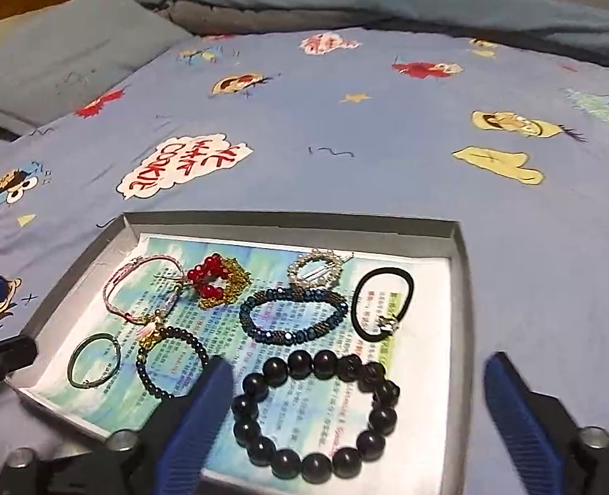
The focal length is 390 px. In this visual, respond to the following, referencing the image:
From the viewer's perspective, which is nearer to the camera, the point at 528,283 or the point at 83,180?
the point at 528,283

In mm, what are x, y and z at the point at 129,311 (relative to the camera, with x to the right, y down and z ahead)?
(-137, 48, 282)

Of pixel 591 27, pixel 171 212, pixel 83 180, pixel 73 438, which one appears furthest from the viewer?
pixel 591 27

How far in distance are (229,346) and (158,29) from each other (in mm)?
1157

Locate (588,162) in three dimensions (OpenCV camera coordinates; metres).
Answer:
(0.330, -0.105, 0.365)

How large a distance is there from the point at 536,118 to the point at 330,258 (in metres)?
0.409

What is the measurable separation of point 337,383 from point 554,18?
1.109 m

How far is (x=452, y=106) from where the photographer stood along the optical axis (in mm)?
510

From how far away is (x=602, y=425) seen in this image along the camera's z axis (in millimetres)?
154

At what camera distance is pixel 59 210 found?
1.370 ft

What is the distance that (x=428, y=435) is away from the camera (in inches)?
6.89

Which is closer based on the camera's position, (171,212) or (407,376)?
(407,376)

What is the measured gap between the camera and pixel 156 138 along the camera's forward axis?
0.532 metres

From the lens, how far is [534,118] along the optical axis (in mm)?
466

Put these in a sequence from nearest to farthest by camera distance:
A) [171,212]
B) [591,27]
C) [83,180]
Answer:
[171,212] → [83,180] → [591,27]

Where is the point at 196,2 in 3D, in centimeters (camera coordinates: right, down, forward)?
(-38.3, -81.0, 109.0)

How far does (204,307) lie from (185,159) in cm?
25.3

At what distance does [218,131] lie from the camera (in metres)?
0.515

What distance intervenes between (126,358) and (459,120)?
18.36 inches

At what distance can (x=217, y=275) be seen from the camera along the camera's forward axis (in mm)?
295

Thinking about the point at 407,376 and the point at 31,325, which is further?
the point at 31,325

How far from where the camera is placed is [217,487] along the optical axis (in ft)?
0.558

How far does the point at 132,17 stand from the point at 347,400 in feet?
4.151
